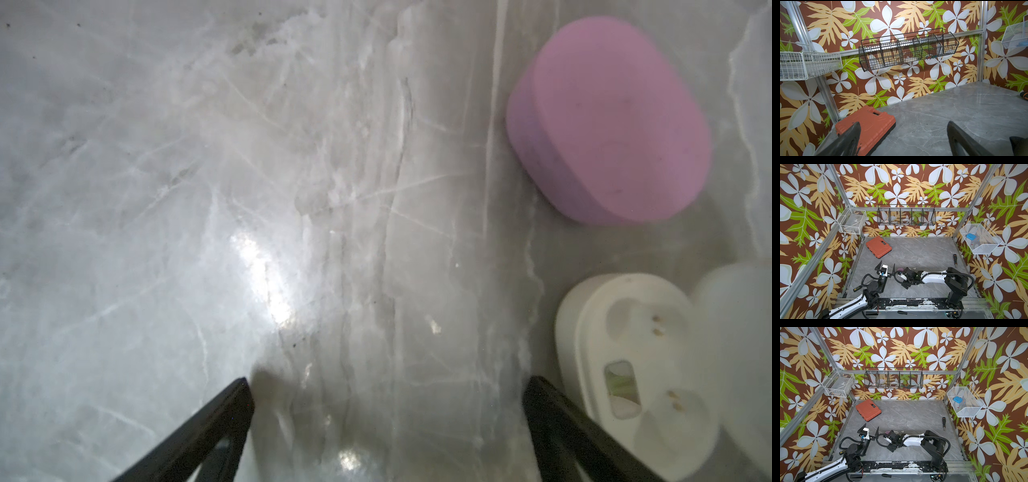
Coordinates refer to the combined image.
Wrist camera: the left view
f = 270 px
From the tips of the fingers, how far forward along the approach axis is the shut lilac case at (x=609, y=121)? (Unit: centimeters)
1.9 cm
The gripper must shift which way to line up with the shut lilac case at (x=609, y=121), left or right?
right
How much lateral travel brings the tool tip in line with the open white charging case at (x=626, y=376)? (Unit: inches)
3.0 in right
